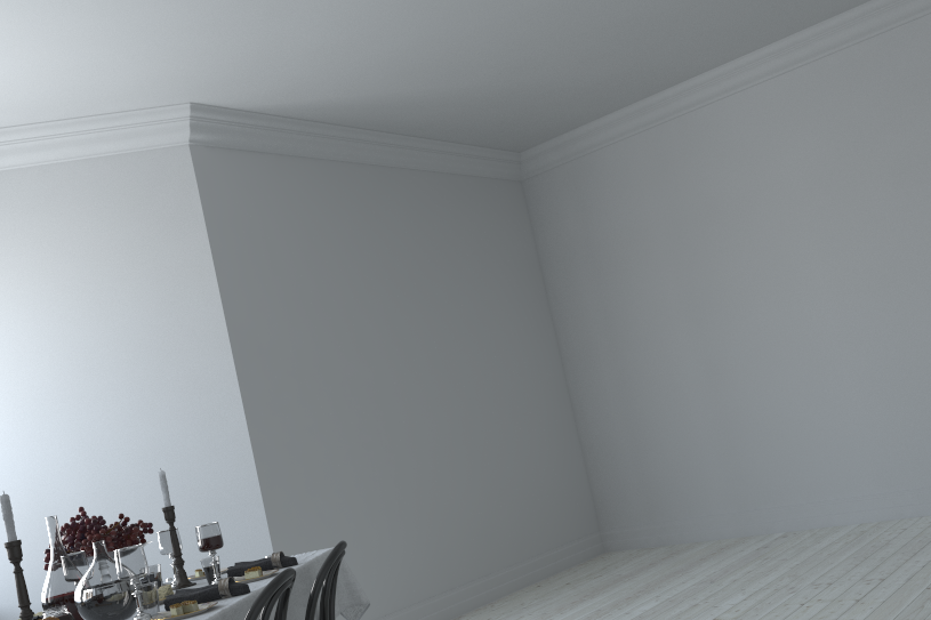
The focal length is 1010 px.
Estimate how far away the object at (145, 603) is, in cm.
294.4
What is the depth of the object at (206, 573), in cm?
395.2
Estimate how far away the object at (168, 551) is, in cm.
384.4
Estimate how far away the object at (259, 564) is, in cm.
363.7
